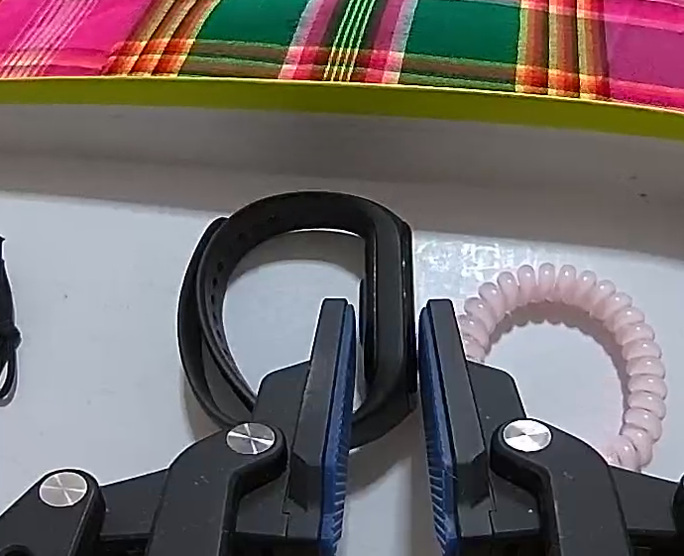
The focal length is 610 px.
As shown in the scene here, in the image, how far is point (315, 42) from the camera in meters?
0.20

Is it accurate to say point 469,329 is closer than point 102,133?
Yes

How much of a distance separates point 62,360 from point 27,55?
0.14 m

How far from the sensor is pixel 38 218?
0.562 ft

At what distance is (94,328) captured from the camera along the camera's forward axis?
15.3 centimetres

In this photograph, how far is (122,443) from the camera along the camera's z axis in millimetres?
138

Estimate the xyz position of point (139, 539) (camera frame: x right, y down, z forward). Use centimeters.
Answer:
(-2.6, 3.5, 7.2)

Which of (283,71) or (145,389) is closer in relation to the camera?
(145,389)

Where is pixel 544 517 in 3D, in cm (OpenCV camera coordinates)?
(2.5, 3.1, 7.0)

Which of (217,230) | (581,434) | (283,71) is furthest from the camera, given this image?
(283,71)

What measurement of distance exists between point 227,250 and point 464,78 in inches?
3.61

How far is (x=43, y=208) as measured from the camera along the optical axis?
0.17 meters

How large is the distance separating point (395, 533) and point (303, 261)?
71 millimetres

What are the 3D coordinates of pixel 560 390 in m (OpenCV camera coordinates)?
(0.049, 0.027, 0.132)

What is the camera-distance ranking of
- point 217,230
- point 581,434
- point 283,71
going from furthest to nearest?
point 283,71, point 217,230, point 581,434

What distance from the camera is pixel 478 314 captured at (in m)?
0.14

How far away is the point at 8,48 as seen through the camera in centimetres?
21.9

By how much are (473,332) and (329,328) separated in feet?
0.13

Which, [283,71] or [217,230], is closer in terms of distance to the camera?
[217,230]

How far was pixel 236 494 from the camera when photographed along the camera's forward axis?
76 mm

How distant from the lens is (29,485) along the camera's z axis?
0.441ft

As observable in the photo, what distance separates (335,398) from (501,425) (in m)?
0.03

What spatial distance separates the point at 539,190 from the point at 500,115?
0.95 inches
